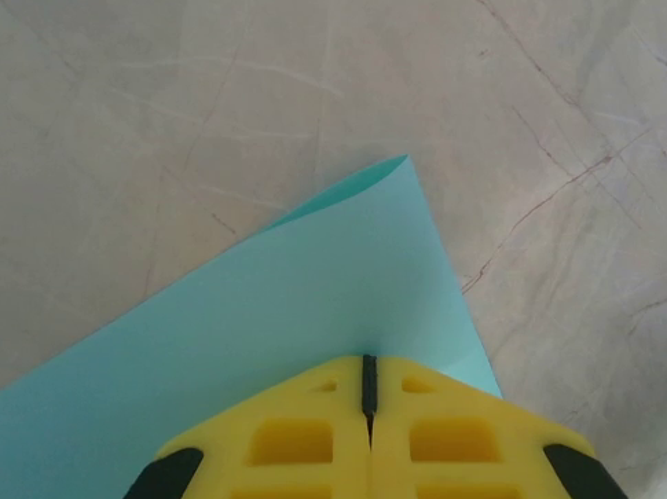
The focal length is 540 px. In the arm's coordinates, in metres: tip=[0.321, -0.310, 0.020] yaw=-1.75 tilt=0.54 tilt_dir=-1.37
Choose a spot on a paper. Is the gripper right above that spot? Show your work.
Paper: at (348, 276)
Where the gripper would land: (365, 381)
Gap right in the picture ≈ -0.003 m
Gap up in the picture ≈ 0.022 m
Picture right, in the arm's axes = (cos(yaw), sin(yaw)) = (cos(-1.75), sin(-1.75)) = (-0.178, -0.984)
Picture up, in the arm's axes = (-sin(yaw), cos(yaw)) = (0.984, -0.178)
Move = gap right × picture right + gap up × picture up = -0.003 × (-0.178, -0.984) + 0.022 × (0.984, -0.178) = (0.022, -0.001) m
Goal = tip + move = (0.321, -0.310) + (0.022, -0.001) = (0.343, -0.311) m
Distance to move = √(0.022² + (-0.001)²) = 0.022 m
Lined up (within 0.02 m)? 0.022 ≥ 0.02, so no
